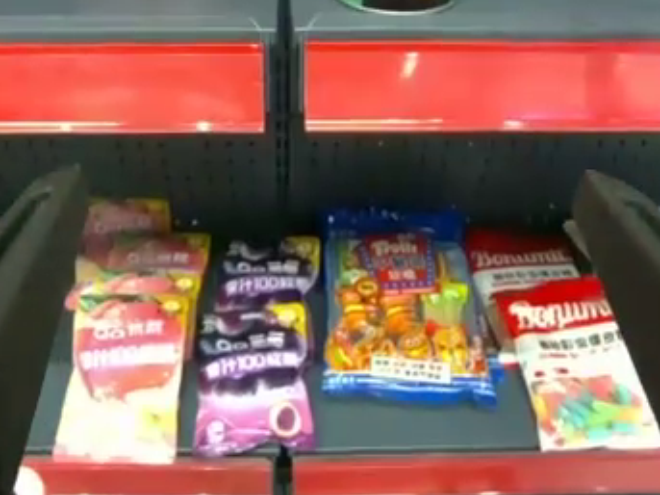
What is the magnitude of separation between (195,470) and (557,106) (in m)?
0.44

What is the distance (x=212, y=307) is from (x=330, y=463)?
0.666 ft

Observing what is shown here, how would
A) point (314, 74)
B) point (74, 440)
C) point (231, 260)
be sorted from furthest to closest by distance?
point (231, 260) → point (74, 440) → point (314, 74)

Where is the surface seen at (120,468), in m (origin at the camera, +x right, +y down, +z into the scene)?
(-0.187, 0.197, 0.555)

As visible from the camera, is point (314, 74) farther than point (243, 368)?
No

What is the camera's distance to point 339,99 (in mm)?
277

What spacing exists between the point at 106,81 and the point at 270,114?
0.07 meters

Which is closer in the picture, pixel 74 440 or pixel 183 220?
pixel 74 440

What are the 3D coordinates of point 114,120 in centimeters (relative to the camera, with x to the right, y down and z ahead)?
(-9.8, -5.7, 27.6)

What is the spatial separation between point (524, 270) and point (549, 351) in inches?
4.23

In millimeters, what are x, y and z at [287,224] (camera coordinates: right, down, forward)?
(-52, -28, 763)

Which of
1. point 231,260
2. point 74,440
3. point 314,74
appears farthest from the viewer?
point 231,260

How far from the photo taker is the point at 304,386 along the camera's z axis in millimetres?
609

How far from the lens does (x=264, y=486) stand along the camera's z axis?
1.887 feet

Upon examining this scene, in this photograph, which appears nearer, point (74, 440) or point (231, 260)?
point (74, 440)

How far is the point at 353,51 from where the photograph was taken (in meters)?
0.27

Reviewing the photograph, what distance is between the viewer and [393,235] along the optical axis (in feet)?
2.33

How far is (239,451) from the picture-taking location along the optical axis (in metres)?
0.56

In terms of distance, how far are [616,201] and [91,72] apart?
22.9 cm

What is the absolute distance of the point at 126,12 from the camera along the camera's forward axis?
278 mm

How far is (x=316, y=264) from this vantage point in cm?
69.4

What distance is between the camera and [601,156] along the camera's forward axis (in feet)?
2.38

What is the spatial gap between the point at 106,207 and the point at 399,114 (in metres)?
0.53
